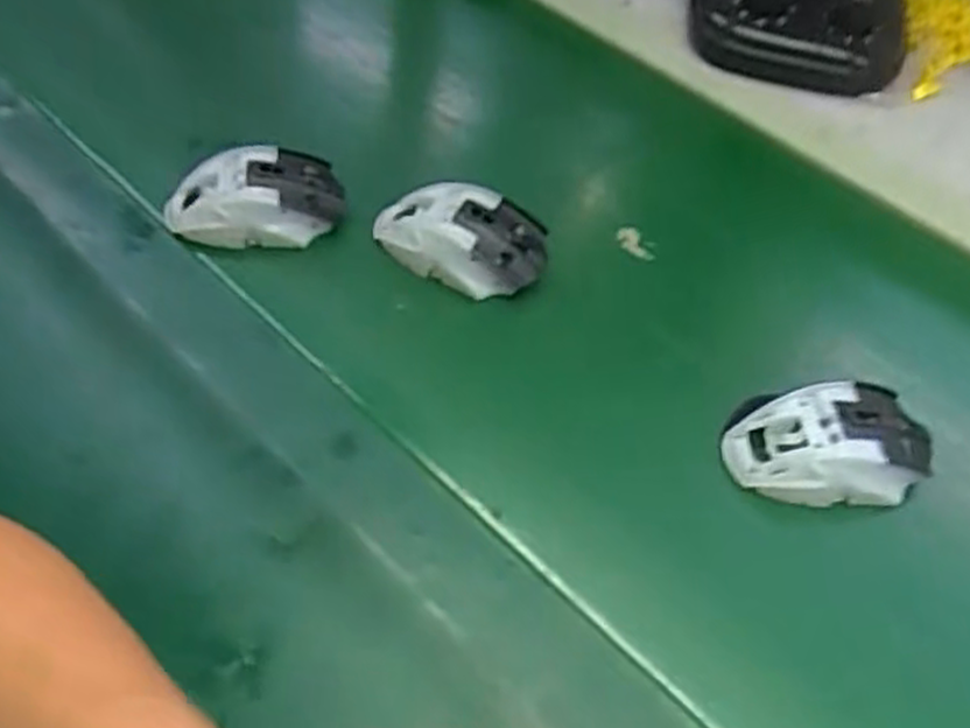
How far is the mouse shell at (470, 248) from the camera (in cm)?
61.3
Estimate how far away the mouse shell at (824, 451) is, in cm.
52.2
